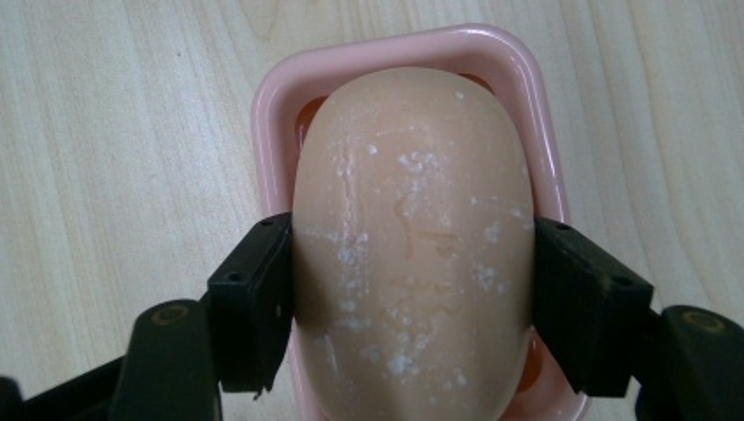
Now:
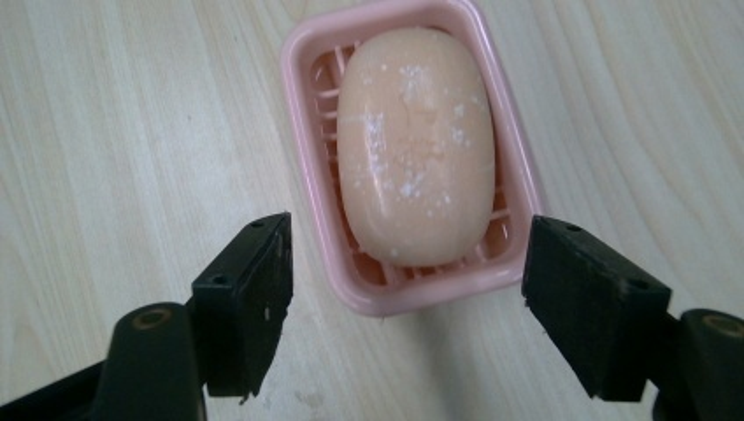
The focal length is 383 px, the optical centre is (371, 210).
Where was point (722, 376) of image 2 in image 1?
on the gripper
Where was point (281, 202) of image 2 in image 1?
hidden
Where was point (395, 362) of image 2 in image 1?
out of view
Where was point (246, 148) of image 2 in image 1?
[185, 212]
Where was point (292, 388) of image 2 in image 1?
out of view
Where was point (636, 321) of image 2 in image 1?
on the gripper
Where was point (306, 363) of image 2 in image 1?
out of view
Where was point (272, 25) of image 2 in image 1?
[230, 37]
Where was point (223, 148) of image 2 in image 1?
[153, 209]
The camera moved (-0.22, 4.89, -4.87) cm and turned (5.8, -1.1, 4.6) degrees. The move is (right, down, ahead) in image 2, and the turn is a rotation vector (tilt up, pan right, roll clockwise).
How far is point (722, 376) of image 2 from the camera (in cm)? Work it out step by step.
Same point in image 1: it moves with the camera, so can't triangulate
Estimated depth: about 5.0 cm
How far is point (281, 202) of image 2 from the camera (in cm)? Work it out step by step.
Same point in image 1: hidden, so can't triangulate
Estimated depth: about 17.8 cm
